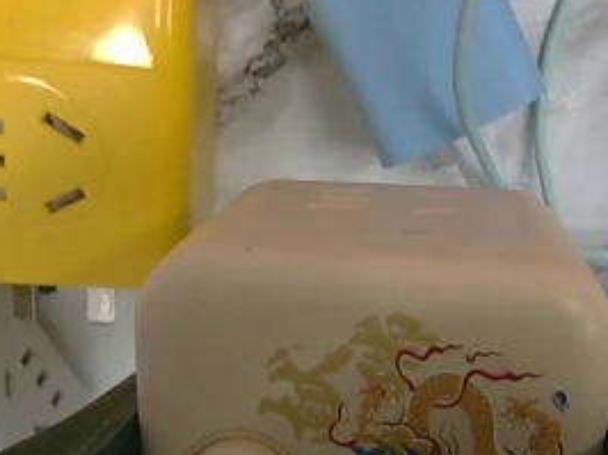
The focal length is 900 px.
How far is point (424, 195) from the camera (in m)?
0.144
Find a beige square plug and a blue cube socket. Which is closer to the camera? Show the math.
Beige square plug: pixel (376, 362), depth ≈ 10.3 cm
Blue cube socket: pixel (387, 19), depth ≈ 19.1 cm
Depths: 10.3 < 19.1
Closer: beige square plug
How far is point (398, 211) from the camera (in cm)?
13.0
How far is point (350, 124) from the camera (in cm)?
22.7
